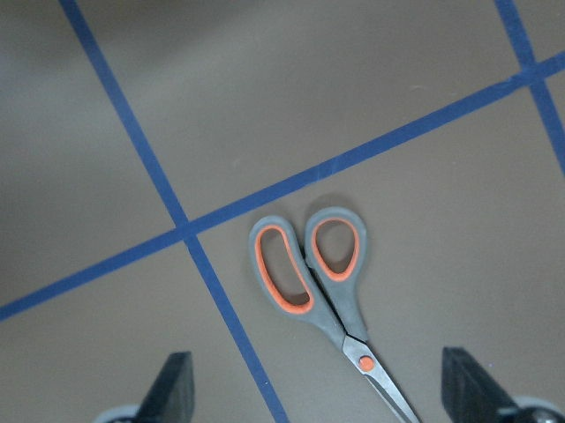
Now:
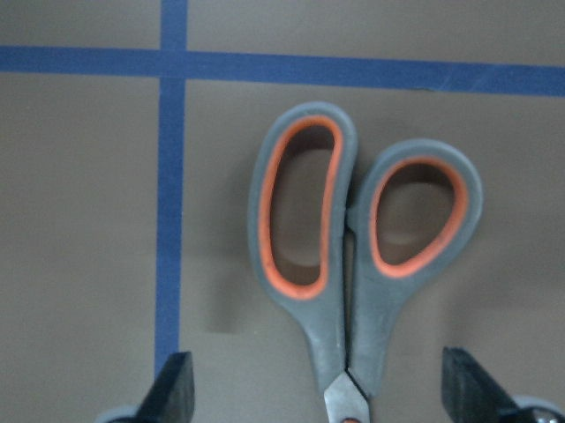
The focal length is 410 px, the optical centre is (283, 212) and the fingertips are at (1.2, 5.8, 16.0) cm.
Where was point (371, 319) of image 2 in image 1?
[343, 304]
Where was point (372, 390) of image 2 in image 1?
[365, 338]
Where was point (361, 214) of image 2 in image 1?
[312, 259]
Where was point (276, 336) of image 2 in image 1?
[306, 335]
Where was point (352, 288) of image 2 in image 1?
[328, 294]
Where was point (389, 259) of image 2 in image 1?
[339, 271]
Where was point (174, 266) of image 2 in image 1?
[237, 325]
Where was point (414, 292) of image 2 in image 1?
[355, 282]
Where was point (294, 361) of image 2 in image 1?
[321, 342]
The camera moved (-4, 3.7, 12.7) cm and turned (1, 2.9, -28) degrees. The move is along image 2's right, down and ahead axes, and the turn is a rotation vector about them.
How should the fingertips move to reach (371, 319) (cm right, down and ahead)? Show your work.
In image 1: (343, 304)
Lens distortion: small
Without the rotation = (343, 304) rotated by (-1, -2.9, 28) degrees = (271, 323)
Shift in x = 271 - 371 = -100 px
Pixels from centre = 271 - 283 = -12 px
Depth = (focal length * move right - pixels from centre * move ahead) / shift = (410 * (-4) - (-12) * 12.7) / (-100) = (-1640 - (-152.4)) / (-100) = -1487.6 / (-100) = 14.9 cm
Right of the camera = (x - centre x) * depth / focal length = (371 - 283) * 14.9 / 410 = 3.2 cm
Down from the camera = (y - centre y) * depth / focal length = (319 - 212) * 14.9 / 410 = 3.9 cm
From the fingertips = (right, down, depth) - fingertips = (3.2, 3.9, 14.9) - (1.2, 5.8, 16.0) = (2.0, -1.9, -1.1) cm
If I closed now, would that point be between the fingertips? no
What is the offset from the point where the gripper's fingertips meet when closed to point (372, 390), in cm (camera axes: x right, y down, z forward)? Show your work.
In image 1: (365, 338)
Lens distortion: small
Without the rotation = (365, 338) rotated by (-1, -2.9, 28) degrees = (275, 364)
Shift in x = 275 - 372 = -97 px
Pixels from centre = 275 - 283 = -8 px
Depth = (focal length * move right - pixels from centre * move ahead) / shift = (410 * (-4) - (-8) * 12.7) / (-97) = (-1640 - (-101.6)) / (-97) = -1538.4 / (-97) = 15.9 cm
Right of the camera = (x - centre x) * depth / focal length = (372 - 283) * 15.9 / 410 = 3.5 cm
Down from the camera = (y - centre y) * depth / focal length = (390 - 212) * 15.9 / 410 = 6.9 cm
From the fingertips = (right, down, depth) - fingertips = (3.5, 6.9, 15.9) - (1.2, 5.8, 16.0) = (2.3, 1.1, -0.1) cm
If I closed now, would that point be between the fingertips? maybe
